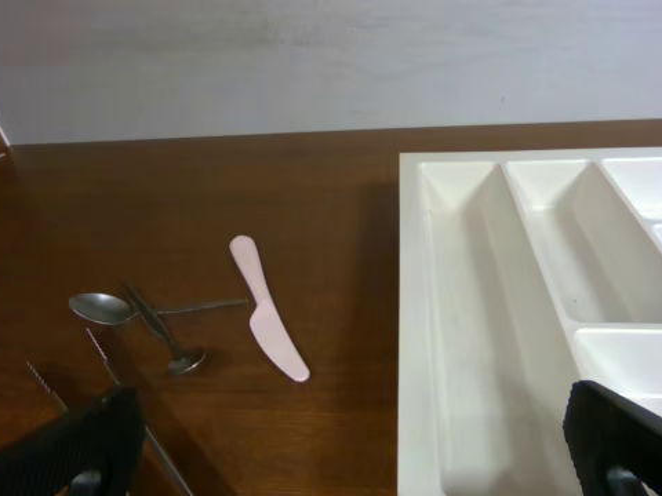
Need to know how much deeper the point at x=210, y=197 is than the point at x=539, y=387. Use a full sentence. Along the optical axis, the point at x=210, y=197 is offset behind the point at x=539, y=387 by 232 mm.
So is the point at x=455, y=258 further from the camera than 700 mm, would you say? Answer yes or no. No
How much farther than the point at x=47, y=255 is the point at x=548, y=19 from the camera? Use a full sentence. In this image, the point at x=548, y=19 is behind the point at x=47, y=255 by roughly 77 mm.
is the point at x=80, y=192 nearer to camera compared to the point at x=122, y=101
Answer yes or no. Yes
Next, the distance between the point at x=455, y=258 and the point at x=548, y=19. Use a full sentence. A straight line from the point at x=455, y=258 to the point at x=548, y=19 would be 347 mm long.
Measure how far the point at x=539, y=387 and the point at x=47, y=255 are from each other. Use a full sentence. The segment joining the point at x=539, y=387 and the point at x=47, y=255 has a length of 435 mm.
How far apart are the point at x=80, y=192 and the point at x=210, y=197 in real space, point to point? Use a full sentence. The estimated distance from the point at x=210, y=197 to the point at x=80, y=192 is 166 mm.
